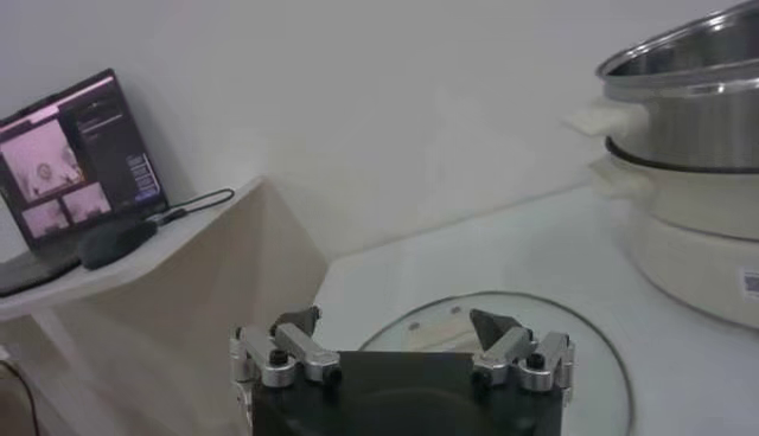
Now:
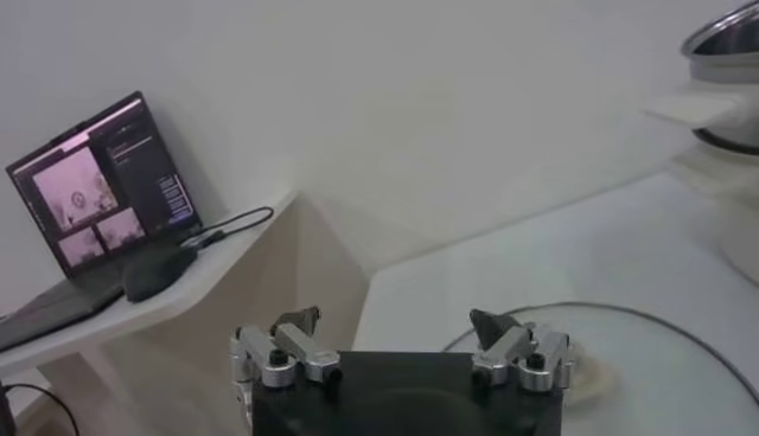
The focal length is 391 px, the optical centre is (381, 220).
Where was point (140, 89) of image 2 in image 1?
[112, 67]
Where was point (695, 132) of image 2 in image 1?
[606, 144]
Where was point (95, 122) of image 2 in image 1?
[66, 96]
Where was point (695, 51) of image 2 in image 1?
[609, 73]
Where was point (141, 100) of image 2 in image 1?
[113, 77]
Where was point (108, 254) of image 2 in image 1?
[72, 227]
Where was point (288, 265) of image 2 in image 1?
[252, 249]
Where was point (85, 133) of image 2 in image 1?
[55, 106]
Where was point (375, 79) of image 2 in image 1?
[341, 75]
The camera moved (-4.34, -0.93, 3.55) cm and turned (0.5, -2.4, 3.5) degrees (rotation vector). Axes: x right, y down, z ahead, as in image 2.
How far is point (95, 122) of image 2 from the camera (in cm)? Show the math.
In image 1: (66, 96)
Lens distortion: small
Without the rotation = (66, 96) rotated by (-0.5, 2.4, -3.5) degrees = (86, 122)
Parallax in x = 86 - 95 = -9 px, too small to triangulate
Depth by eye ≈ 70.0 cm
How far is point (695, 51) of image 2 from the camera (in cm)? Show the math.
In image 1: (609, 73)
Lens distortion: small
Without the rotation = (609, 73) rotated by (-0.5, 2.4, -3.5) degrees = (621, 59)
Parallax in x = 621 - 695 = -74 px
Pixels from centre = 621 - 381 = 240 px
Depth = (focal length × move right - pixels from centre × move ahead) / parallax = (391 × (-4.34) - 240 × 3.55) / (-74) = (-1696.94 - 852) / (-74) = -2548.94 / (-74) = 34.4 cm
